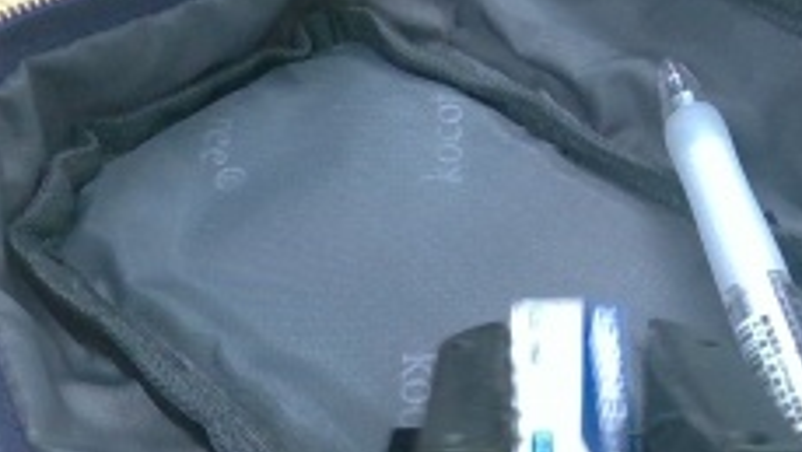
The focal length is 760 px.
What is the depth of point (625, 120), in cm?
16.1
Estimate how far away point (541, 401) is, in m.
0.099
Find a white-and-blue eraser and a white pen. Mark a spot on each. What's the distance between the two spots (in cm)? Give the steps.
White-and-blue eraser: at (569, 425), depth ~ 9.7 cm
White pen: at (733, 285), depth ~ 12.9 cm
Gap across the image ~ 3.6 cm
Depth gap = 12.9 - 9.7 = 3.2 cm
Total distance = sqrt(gap across the image**2 + depth gap**2) = sqrt(3.6**2 + 3.2**2) = 4.8 cm
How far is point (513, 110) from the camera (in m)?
0.165
